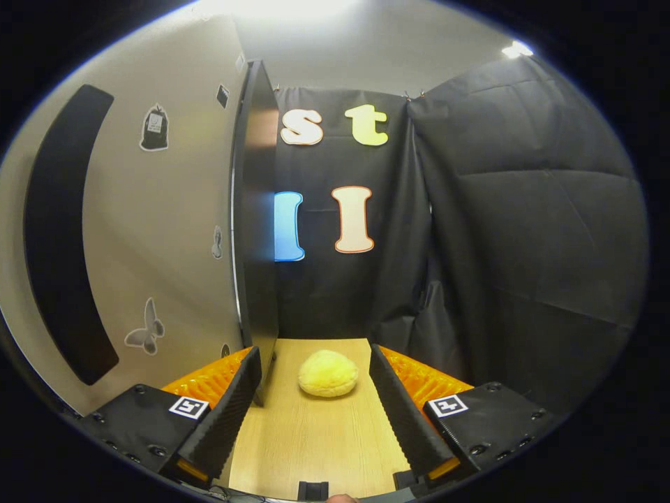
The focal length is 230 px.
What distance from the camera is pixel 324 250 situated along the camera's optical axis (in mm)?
888

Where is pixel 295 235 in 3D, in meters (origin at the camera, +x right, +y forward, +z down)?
(-0.148, 0.825, -0.071)

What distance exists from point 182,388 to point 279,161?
934mm

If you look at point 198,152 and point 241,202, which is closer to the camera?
point 198,152

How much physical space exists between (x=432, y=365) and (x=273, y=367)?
23.45 inches

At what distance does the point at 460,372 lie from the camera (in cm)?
59.7

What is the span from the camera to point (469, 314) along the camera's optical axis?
24.76 inches

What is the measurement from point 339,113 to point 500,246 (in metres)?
0.940

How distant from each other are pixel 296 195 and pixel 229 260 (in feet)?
1.878

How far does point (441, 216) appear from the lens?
2.590 ft

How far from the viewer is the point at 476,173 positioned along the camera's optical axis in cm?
58.7

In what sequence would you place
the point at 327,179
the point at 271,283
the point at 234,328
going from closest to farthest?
the point at 234,328
the point at 271,283
the point at 327,179

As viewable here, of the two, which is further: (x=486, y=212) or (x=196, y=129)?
(x=486, y=212)

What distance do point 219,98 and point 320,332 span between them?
0.952 meters

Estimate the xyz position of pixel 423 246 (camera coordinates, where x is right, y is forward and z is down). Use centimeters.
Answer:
(37.7, 88.4, -2.6)

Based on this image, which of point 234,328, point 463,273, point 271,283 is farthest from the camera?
point 463,273

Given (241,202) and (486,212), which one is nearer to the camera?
(241,202)

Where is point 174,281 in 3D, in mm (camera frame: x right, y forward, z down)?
(-153, 169, 32)

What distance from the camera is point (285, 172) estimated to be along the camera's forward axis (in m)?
0.843

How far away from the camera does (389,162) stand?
0.926m

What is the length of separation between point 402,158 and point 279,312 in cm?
96.3

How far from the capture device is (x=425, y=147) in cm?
84.3

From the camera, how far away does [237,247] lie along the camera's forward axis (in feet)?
1.060
